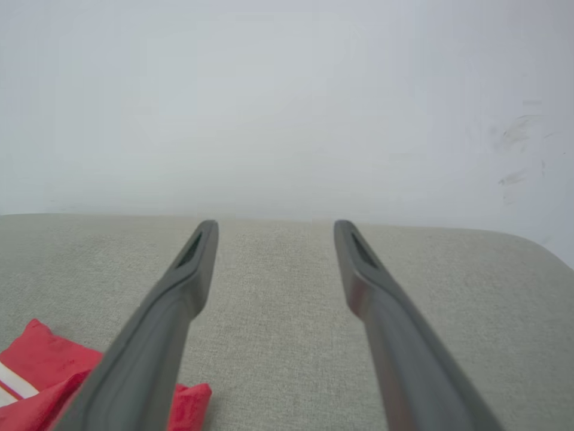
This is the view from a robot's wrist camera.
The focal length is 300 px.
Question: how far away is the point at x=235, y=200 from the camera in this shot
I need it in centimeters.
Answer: 70.8 centimeters.

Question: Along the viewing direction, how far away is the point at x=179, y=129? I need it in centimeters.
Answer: 64.2 centimeters.

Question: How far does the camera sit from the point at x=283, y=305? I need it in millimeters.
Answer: 331 millimeters.

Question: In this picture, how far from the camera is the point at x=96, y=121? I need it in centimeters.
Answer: 66.2 centimeters.

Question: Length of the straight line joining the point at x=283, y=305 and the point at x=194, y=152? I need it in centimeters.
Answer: 46.4 centimeters.

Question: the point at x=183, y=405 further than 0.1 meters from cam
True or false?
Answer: True.

